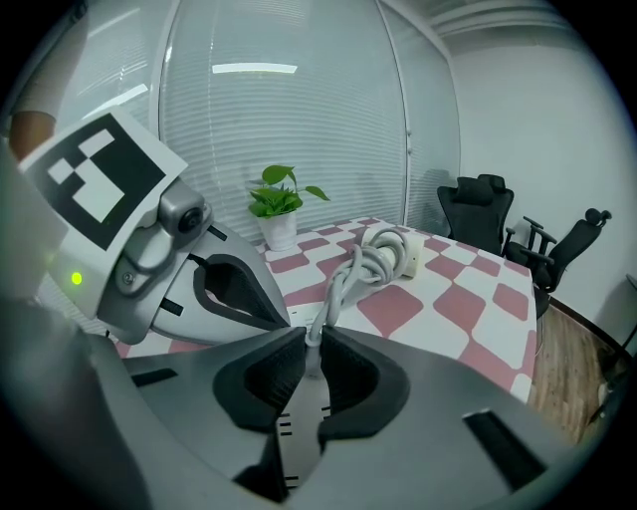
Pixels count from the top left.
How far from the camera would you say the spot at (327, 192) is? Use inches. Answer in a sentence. The spot at (327, 192) sits about 22.7 in away.
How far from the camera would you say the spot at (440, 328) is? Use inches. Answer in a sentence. The spot at (440, 328) sits about 5.6 in away.
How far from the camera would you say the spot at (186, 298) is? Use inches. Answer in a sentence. The spot at (186, 298) sits about 2.8 in away.
